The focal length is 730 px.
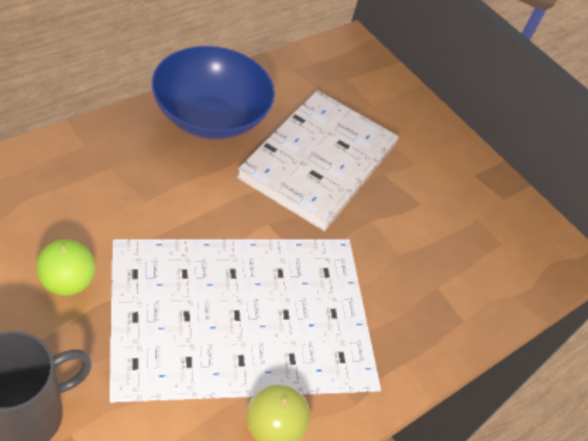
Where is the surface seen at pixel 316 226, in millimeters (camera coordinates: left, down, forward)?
(-29, 7, 942)

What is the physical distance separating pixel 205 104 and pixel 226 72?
59 mm

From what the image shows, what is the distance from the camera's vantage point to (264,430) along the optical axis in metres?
0.712

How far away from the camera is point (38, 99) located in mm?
2140

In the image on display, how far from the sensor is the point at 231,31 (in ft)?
8.149

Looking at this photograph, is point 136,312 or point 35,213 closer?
point 136,312

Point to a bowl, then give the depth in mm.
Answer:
[212,92], 1053 mm

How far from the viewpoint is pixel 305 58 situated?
3.751 feet

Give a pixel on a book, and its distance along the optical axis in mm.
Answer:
(317, 159), 992 mm

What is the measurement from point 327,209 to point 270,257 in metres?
0.103

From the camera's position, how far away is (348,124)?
104.5 cm

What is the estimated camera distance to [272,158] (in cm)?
97.9

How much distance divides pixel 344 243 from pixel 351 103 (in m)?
0.263

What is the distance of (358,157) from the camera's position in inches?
39.71

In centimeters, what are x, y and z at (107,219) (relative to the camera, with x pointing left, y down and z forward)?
(22.9, -0.2, 89.1)

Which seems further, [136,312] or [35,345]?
[136,312]

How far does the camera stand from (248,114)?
40.50 inches

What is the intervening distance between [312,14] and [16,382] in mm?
2111

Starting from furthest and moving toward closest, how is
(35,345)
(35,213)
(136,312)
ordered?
(35,213) → (136,312) → (35,345)
